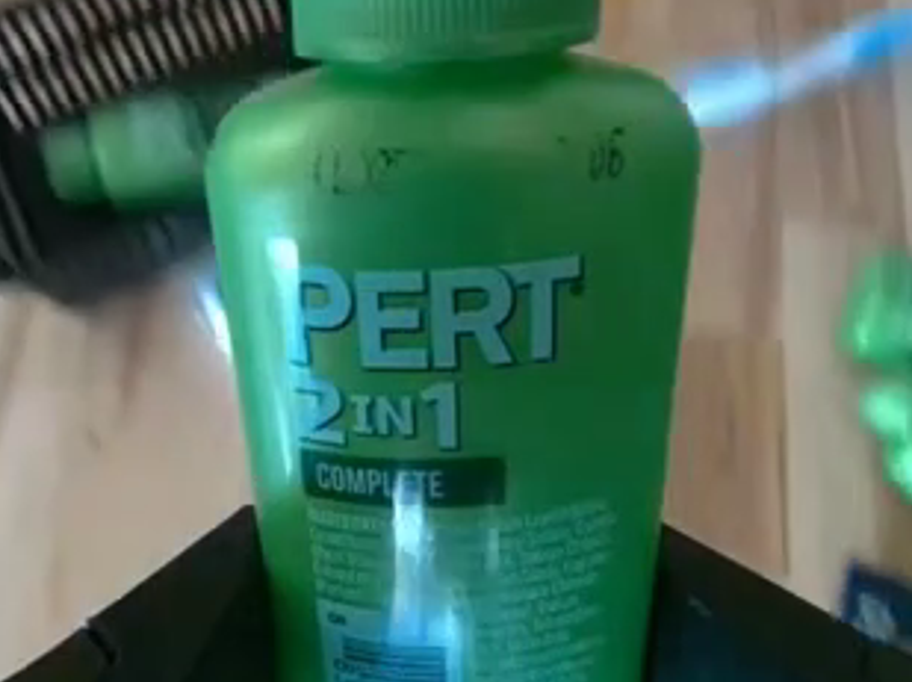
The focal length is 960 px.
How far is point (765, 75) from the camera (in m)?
0.37
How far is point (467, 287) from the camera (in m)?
0.07
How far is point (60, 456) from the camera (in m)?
0.33
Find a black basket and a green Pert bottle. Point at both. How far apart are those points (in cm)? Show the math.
Black basket: pixel (169, 19), depth ≈ 36.5 cm
Green Pert bottle: pixel (453, 181), depth ≈ 6.8 cm
Difference in the image plane ≈ 15.5 cm
Depth difference = 36.5 - 6.8 = 29.7 cm
Distance = √(difference in the image plane² + depth difference²) = √(15.5² + 29.7²) = 33.5 cm
